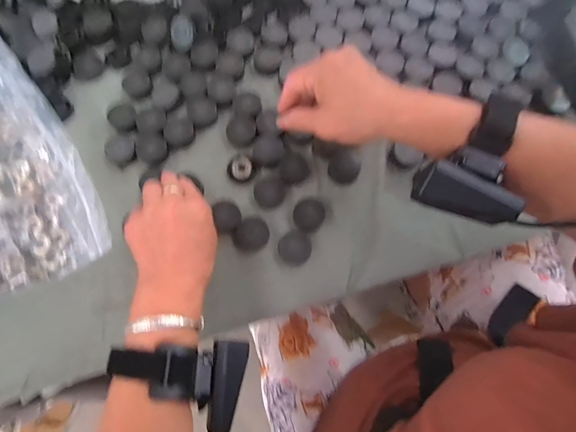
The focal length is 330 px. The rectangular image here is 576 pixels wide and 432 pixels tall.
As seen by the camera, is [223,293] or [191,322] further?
[223,293]

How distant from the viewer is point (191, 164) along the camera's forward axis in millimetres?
359

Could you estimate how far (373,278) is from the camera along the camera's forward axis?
0.344 m

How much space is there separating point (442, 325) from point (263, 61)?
42.5 cm

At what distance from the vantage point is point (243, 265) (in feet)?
1.110

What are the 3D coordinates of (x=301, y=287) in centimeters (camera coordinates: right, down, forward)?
(1.2, 7.4, 33.9)

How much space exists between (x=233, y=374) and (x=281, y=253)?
0.398 ft

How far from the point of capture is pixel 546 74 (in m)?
0.396

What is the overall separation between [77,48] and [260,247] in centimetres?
32.5

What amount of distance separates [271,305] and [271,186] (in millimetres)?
124

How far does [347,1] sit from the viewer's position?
41.6cm

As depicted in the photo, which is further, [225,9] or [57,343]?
[225,9]

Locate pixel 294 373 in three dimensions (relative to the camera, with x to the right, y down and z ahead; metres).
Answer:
(0.007, 0.186, 0.390)

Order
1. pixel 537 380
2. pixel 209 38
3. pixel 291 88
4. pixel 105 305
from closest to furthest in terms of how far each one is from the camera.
pixel 537 380
pixel 291 88
pixel 105 305
pixel 209 38

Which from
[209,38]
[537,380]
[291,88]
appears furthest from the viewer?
[209,38]

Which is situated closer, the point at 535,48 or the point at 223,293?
the point at 223,293

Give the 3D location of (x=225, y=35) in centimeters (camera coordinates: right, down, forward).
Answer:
(-7.6, -21.7, 39.5)

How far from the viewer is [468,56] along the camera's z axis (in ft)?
1.316

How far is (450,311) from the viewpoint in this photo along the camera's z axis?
0.473m

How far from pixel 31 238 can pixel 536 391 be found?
1.407 feet

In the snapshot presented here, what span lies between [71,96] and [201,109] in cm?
16.0

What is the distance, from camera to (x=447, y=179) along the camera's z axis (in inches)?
9.80

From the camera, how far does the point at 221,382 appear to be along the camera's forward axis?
0.866 feet
